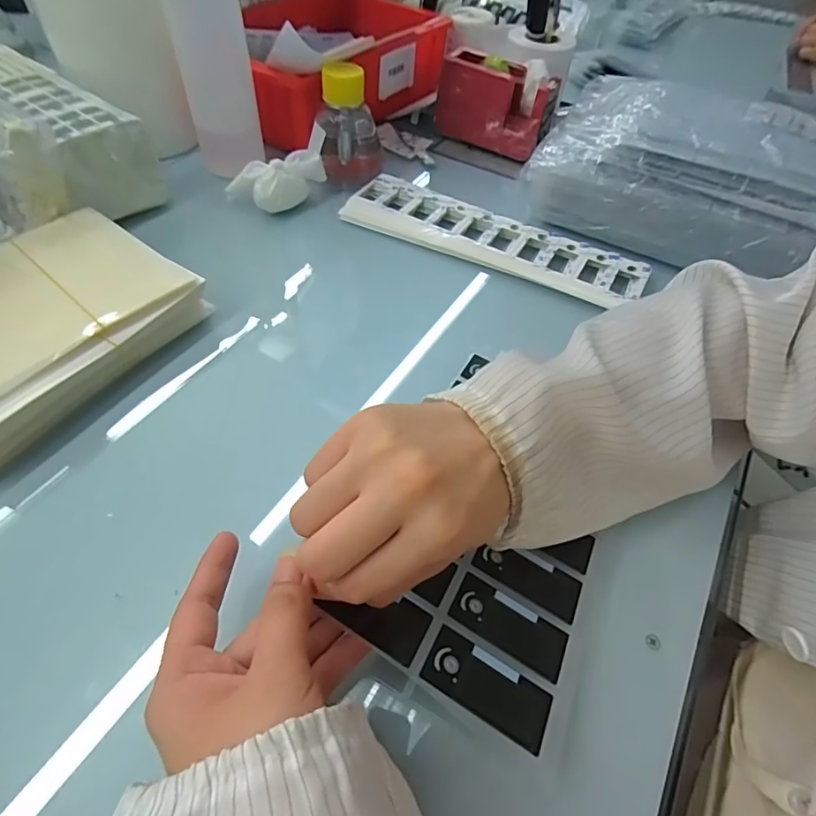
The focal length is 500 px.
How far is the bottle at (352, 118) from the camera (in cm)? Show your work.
Opposite edges: (330, 62), (359, 187)
Physical size: about 12.9 cm
Size in pixels = sqrt((359 - 330)^2 + (187 - 62)^2) = 128 px
Distance from the camera = focal length * physical size / size in pixels = 500 * 12.9 / 128 = 50.4 cm
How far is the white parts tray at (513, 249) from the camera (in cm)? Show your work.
Opposite edges: (353, 193), (642, 290)
Physical size: about 29.1 cm
Size in pixels = sqrt((642 - 353)^2 + (290 - 193)^2) = 305 px
Distance from the camera = focal length * physical size / size in pixels = 500 * 29.1 / 305 = 47.7 cm
